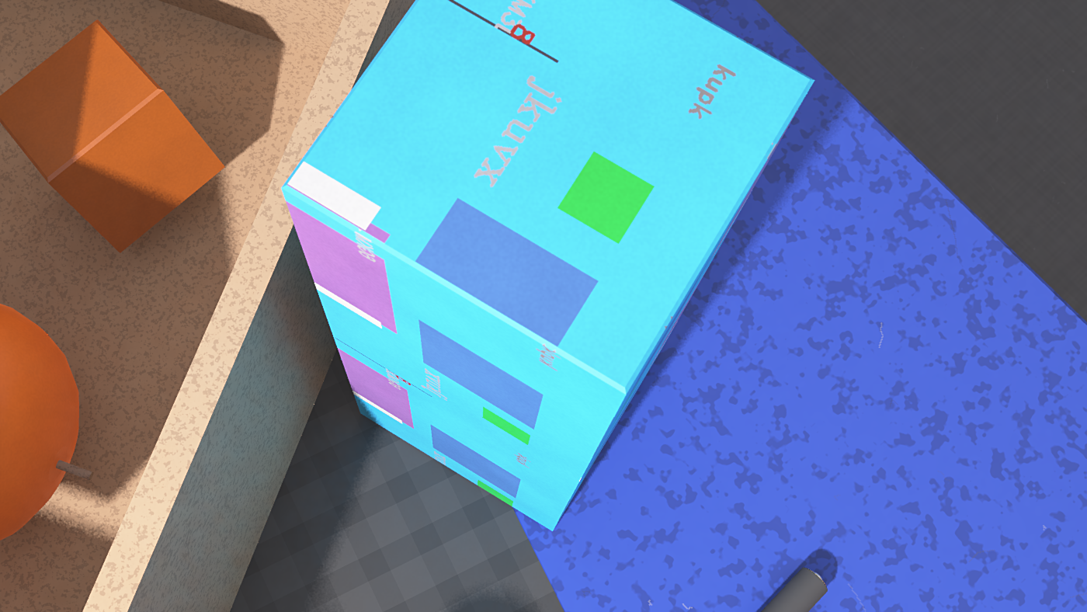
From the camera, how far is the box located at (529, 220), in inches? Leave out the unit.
9.6
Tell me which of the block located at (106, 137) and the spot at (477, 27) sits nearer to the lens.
spot at (477, 27)
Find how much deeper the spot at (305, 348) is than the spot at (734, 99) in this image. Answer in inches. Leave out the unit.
5.5
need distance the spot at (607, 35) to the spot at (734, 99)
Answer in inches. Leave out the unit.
1.1
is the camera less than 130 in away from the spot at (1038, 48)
yes
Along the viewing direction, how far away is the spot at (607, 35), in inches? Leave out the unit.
10.1
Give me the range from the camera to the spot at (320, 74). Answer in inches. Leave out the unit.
13.4
